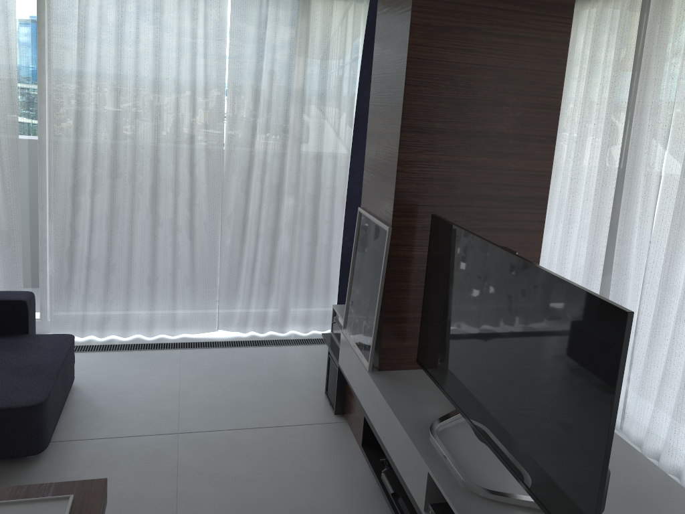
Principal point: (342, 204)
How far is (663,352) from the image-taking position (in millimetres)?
3085

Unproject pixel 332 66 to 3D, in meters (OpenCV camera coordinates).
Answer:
(-0.07, -0.98, 4.22)

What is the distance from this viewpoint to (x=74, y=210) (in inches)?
153

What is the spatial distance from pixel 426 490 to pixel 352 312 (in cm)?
116

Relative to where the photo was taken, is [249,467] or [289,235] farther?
[289,235]

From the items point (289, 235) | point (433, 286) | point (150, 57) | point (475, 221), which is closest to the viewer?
point (433, 286)

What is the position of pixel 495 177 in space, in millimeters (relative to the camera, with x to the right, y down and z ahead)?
(718, -125, 2777)

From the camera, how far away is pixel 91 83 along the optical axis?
12.6ft

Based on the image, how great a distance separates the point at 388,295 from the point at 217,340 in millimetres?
1949

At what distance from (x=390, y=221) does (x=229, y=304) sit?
2026 millimetres

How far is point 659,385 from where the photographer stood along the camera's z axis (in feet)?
10.1

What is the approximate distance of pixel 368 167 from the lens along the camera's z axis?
306 centimetres

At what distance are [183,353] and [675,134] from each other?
10.6ft

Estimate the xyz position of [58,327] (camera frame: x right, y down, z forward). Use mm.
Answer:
(-1939, 842, 4035)

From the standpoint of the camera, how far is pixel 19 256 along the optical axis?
3935mm

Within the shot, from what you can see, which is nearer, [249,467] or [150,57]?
[249,467]

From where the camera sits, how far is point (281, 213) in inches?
168

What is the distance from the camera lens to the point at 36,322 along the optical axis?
4.11 metres

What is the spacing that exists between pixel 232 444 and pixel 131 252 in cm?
164

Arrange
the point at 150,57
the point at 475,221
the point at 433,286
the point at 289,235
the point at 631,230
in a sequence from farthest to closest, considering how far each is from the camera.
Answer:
the point at 289,235, the point at 150,57, the point at 631,230, the point at 475,221, the point at 433,286

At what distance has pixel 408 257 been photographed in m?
2.74

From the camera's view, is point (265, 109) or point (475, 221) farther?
point (265, 109)

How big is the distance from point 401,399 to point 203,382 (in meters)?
1.55
